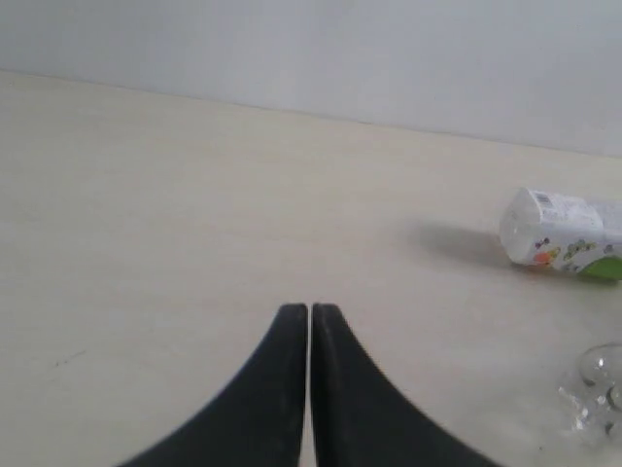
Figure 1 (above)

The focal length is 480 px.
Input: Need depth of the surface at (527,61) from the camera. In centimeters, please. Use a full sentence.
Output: The photo places the surface at (527,61) at a depth of 63.0 cm.
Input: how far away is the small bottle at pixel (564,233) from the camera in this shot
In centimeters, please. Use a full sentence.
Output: From the viewpoint of this photo, the small bottle at pixel (564,233) is 43.1 cm away.
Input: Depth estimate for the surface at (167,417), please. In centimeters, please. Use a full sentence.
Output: Along the camera's viewing axis, the surface at (167,417) is 28.4 cm out.
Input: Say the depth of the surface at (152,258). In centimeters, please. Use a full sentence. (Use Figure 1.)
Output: In camera coordinates, the surface at (152,258) has a depth of 39.0 cm.
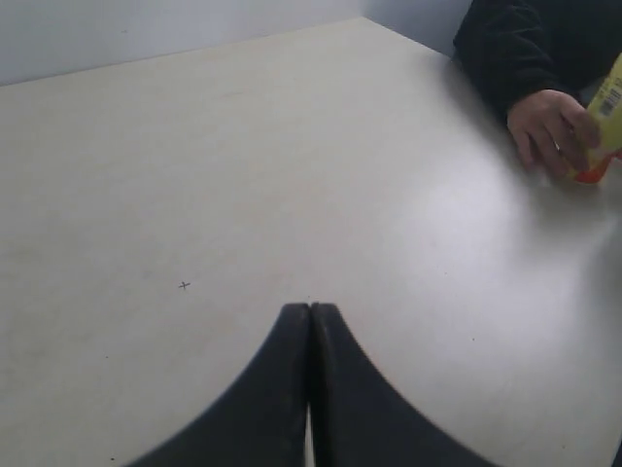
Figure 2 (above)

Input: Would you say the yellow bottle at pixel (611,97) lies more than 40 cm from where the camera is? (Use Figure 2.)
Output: yes
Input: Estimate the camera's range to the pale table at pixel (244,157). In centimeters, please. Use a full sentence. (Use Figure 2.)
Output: From the lens, the pale table at pixel (244,157) is about 55.8 cm away.
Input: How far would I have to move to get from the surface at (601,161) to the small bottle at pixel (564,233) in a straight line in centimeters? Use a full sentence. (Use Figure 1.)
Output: The real-world distance between the surface at (601,161) and the small bottle at pixel (564,233) is approximately 33.7 cm.
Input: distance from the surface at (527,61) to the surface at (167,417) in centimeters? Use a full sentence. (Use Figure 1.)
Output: The vector from the surface at (527,61) to the surface at (167,417) has a length of 59.6 cm.
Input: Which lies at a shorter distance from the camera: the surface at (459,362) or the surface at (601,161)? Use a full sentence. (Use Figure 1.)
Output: In the comparison between the surface at (459,362) and the surface at (601,161), the closer to the camera is the surface at (459,362).
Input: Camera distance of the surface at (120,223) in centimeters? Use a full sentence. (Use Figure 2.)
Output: Seen from the camera, the surface at (120,223) lies at a depth of 44.4 cm.
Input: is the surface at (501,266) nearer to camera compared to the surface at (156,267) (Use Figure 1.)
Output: no
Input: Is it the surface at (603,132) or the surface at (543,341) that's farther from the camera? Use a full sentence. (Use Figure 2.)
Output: Comparing the surface at (603,132) with the surface at (543,341), the object at greater depth is the surface at (603,132).
